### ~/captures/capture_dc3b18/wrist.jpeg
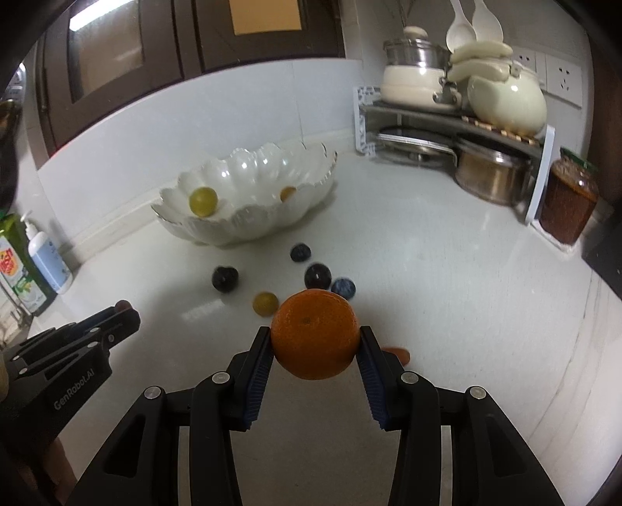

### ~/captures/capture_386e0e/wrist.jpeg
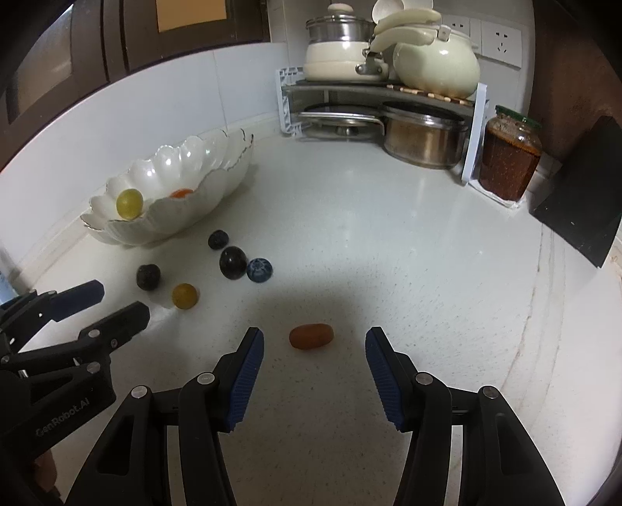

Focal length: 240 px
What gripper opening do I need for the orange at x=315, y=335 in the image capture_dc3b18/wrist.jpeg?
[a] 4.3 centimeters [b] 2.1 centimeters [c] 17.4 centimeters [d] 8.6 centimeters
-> a
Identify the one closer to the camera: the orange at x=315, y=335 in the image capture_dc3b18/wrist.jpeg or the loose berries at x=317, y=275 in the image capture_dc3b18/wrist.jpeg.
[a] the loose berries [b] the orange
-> b
